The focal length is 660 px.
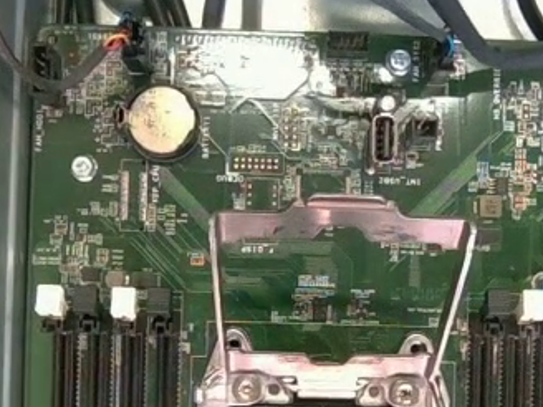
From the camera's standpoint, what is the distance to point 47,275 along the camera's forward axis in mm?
199

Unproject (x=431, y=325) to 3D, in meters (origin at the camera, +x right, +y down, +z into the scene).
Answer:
(0.048, 0.037, 0.194)

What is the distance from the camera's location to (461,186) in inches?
7.89

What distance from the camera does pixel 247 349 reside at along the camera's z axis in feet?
0.634

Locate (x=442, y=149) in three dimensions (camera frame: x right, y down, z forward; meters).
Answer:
(0.052, -0.016, 0.202)

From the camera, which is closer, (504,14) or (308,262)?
(308,262)

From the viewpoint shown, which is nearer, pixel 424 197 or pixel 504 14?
pixel 424 197

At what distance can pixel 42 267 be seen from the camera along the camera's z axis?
199mm

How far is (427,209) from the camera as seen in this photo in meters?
0.200

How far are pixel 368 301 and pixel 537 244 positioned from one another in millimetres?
55

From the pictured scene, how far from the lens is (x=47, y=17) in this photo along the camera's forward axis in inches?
8.54

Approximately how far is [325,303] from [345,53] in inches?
3.00

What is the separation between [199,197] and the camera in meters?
0.201

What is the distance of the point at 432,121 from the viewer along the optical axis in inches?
7.65

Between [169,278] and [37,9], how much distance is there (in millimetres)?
92

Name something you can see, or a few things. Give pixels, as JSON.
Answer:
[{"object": "cpu cover", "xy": [338, 224]}]

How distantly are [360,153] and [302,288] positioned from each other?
0.045 m
